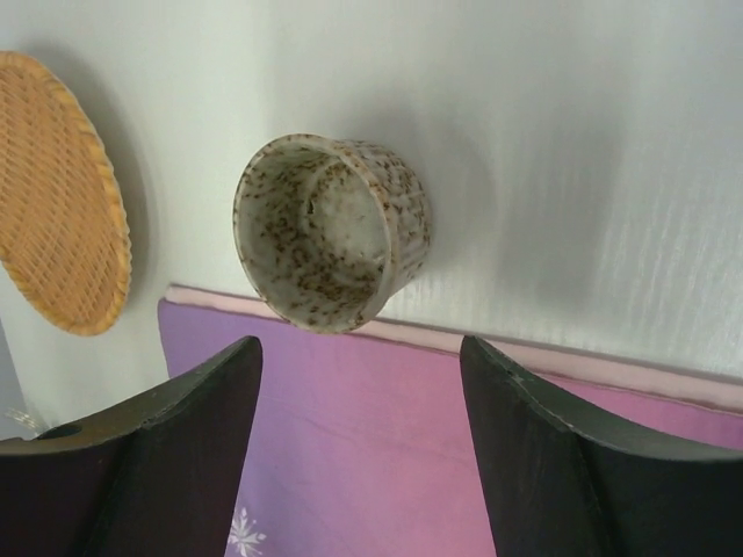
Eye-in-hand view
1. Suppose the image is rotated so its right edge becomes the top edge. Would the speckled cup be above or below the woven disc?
above
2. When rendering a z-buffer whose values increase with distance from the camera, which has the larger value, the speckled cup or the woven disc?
the woven disc
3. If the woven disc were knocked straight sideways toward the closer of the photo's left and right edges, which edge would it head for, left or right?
left
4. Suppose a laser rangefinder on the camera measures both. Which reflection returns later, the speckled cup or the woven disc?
the woven disc
